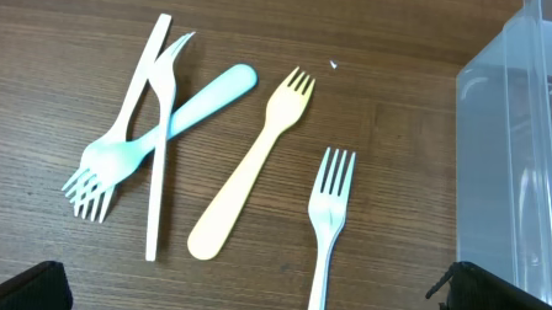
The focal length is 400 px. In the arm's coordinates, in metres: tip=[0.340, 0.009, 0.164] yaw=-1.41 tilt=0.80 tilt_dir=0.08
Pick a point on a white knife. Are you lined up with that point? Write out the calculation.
White knife: pixel (155, 207)
Going straight down, the gripper lands at: (236, 282)
Offset right in the image: about -0.055 m
Offset up in the image: about 0.047 m
Image right, in the arm's axes = (cos(yaw), sin(yaw)) = (cos(-1.41), sin(-1.41)) = (0.160, -0.987)
Image up, in the arm's axes = (-sin(yaw), cos(yaw)) = (0.987, 0.160)
Move = offset right * image right + offset up * image up = -0.055 * (0.160, -0.987) + 0.047 * (0.987, 0.160) = (0.038, 0.062) m
Goal = tip + move = (0.340, 0.009) + (0.038, 0.062) = (0.378, 0.071) m
Distance to move = sqrt(0.038^2 + 0.062^2) = 0.073 m
Lined up (within 0.02 m)? 0.073 >= 0.02, so no
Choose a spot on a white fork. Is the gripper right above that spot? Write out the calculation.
White fork: pixel (324, 239)
Going straight down, the gripper lands at: (236, 282)
Offset right in the image: about 0.059 m
Offset up in the image: about 0.029 m
Image right, in the arm's axes = (cos(yaw), sin(yaw)) = (cos(-1.41), sin(-1.41)) = (0.160, -0.987)
Image up, in the arm's axes = (-sin(yaw), cos(yaw)) = (0.987, 0.160)
Move = offset right * image right + offset up * image up = 0.059 * (0.160, -0.987) + 0.029 * (0.987, 0.160) = (0.038, -0.054) m
Goal = tip + move = (0.340, 0.009) + (0.038, -0.054) = (0.378, -0.045) m
Distance to move = sqrt(0.038^2 + (-0.054)^2) = 0.066 m
Lined up (within 0.02 m)? 0.066 >= 0.02, so no
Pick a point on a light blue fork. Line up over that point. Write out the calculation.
Light blue fork: pixel (211, 96)
Going straight down, the gripper lands at: (236, 282)
Offset right in the image: about -0.023 m
Offset up in the image: about 0.129 m
Image right, in the arm's axes = (cos(yaw), sin(yaw)) = (cos(-1.41), sin(-1.41)) = (0.160, -0.987)
Image up, in the arm's axes = (-sin(yaw), cos(yaw)) = (0.987, 0.160)
Move = offset right * image right + offset up * image up = -0.023 * (0.160, -0.987) + 0.129 * (0.987, 0.160) = (0.124, 0.043) m
Goal = tip + move = (0.340, 0.009) + (0.124, 0.043) = (0.464, 0.052) m
Distance to move = sqrt(0.124^2 + 0.043^2) = 0.131 m
Lined up to begin with (within 0.02 m)? 0.131 >= 0.02, so no
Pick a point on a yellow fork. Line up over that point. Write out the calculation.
Yellow fork: pixel (254, 175)
Going straight down, the gripper lands at: (236, 282)
Offset right in the image: about 0.011 m
Offset up in the image: about 0.072 m
Image right, in the arm's axes = (cos(yaw), sin(yaw)) = (cos(-1.41), sin(-1.41)) = (0.160, -0.987)
Image up, in the arm's axes = (-sin(yaw), cos(yaw)) = (0.987, 0.160)
Move = offset right * image right + offset up * image up = 0.011 * (0.160, -0.987) + 0.072 * (0.987, 0.160) = (0.073, 0.001) m
Goal = tip + move = (0.340, 0.009) + (0.073, 0.001) = (0.413, 0.010) m
Distance to move = sqrt(0.073^2 + 0.001^2) = 0.073 m
Lined up to begin with (within 0.02 m)? 0.073 >= 0.02, so no
